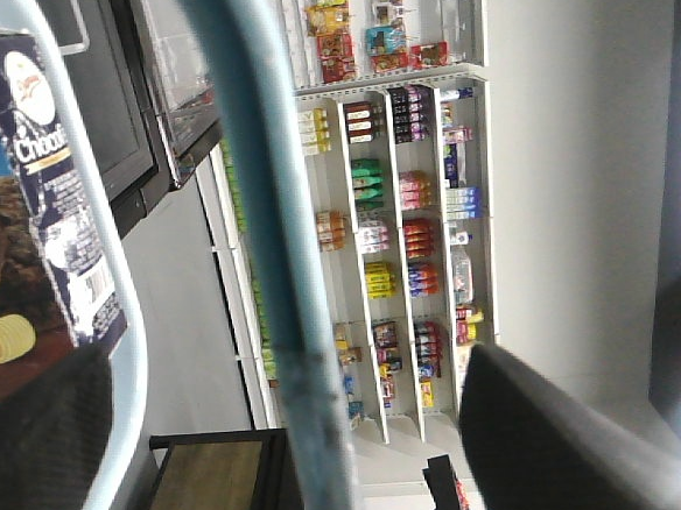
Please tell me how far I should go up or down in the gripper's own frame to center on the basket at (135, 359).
In the gripper's frame, the vertical correction needed to align with the basket at (135, 359) is 8.3 centimetres down.
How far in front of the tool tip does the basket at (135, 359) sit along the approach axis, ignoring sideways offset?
The forward distance from the fingertips along the tool axis to the basket at (135, 359) is 13.6 centimetres.
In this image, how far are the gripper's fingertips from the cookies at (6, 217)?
The cookies at (6, 217) are located 12.4 centimetres from the end effector's fingertips.
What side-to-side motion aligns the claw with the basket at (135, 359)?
The left-right offset of the basket at (135, 359) with respect to the end effector is 7.3 centimetres left.
